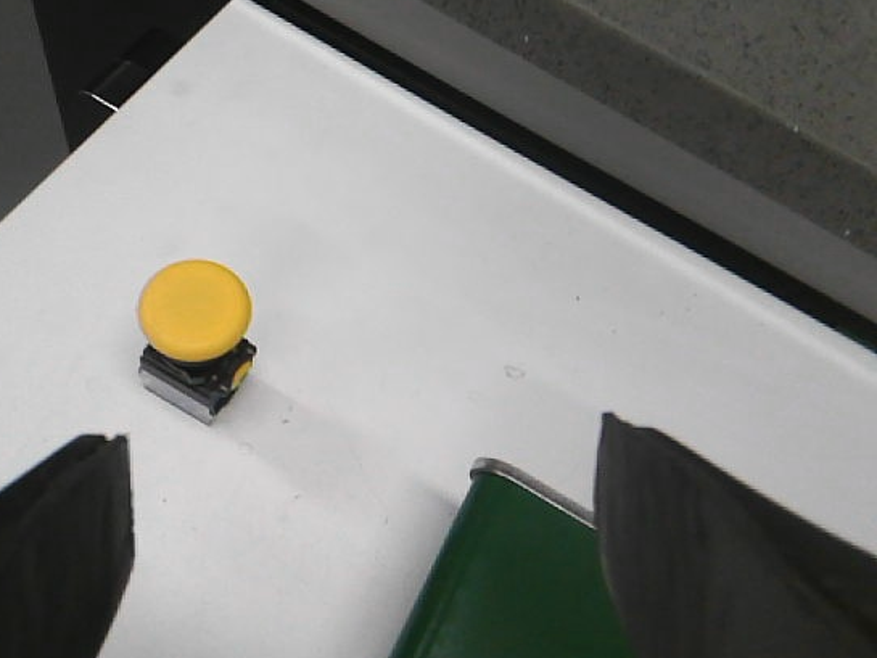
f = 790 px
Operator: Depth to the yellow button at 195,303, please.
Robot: Roughly 26.9 cm.
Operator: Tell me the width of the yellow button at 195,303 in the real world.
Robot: Roughly 3.7 cm.
